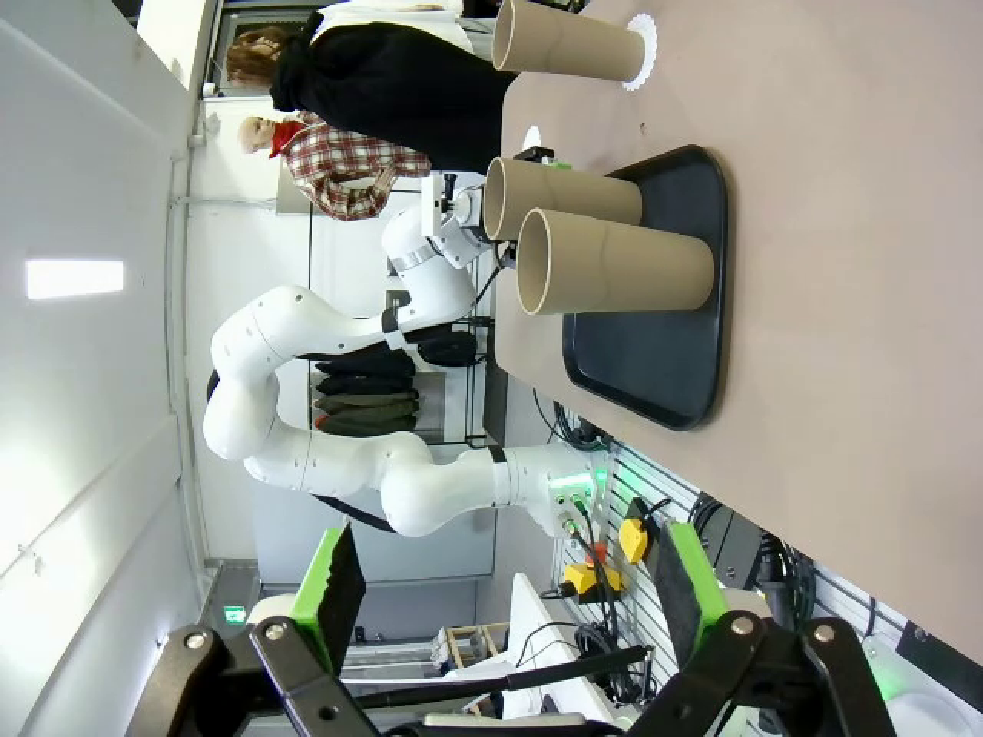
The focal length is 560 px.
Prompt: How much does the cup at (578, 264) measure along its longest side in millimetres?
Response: 173mm

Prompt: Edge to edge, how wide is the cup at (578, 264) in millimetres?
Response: 72mm

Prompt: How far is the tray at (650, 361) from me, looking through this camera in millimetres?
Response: 563mm

